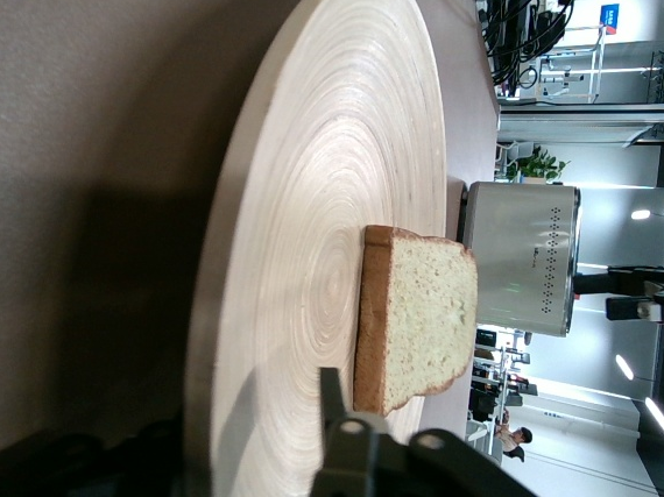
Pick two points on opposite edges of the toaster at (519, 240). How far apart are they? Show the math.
True size ≈ 23.6 cm
Endpoints: (512, 328), (525, 183)
Size in the image = √((525 - 512)² + (328 - 183)²) = 146 px
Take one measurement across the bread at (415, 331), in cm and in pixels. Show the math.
True size ≈ 10.4 cm
Endpoints: (411, 399), (423, 237)
Size in the image = √((423 - 411)² + (399 - 237)²) = 162 px
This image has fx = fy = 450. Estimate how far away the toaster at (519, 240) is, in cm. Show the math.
Distance from the camera = focal length × true size / size in the image = 450 × 23.6 / 146 = 72.7 cm
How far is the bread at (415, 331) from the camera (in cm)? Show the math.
Distance from the camera = focal length × true size / size in the image = 450 × 10.4 / 162 = 28.9 cm
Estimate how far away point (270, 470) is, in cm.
17.0
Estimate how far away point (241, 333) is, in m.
0.141
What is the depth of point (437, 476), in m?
0.098
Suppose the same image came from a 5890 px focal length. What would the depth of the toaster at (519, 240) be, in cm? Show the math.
Distance from the camera = focal length × true size / size in the image = 5890 × 23.6 / 146 = 952.1 cm
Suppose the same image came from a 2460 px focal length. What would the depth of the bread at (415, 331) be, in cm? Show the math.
Distance from the camera = focal length × true size / size in the image = 2460 × 10.4 / 162 = 157.9 cm
